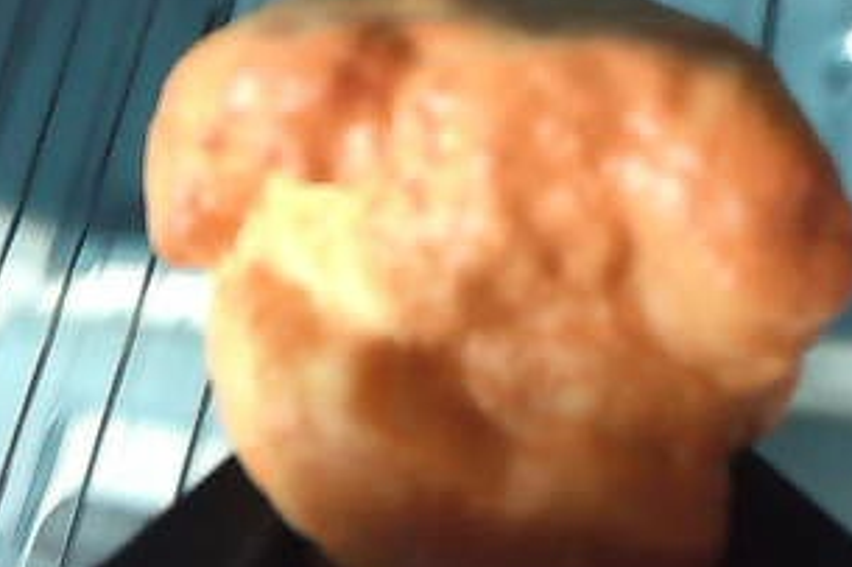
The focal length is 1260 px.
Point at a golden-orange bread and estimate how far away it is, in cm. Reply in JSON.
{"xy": [526, 224], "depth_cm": 7.7}
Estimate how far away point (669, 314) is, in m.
0.079
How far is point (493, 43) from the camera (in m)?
0.082
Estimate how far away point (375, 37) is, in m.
0.082
